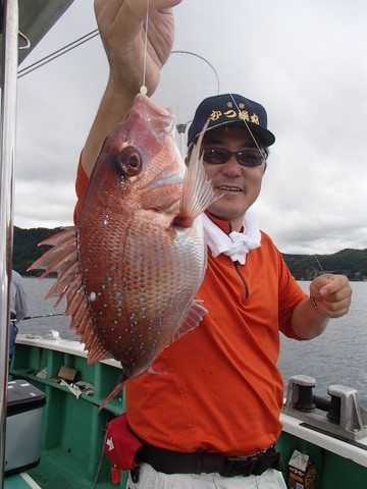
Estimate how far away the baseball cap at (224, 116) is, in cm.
86.0
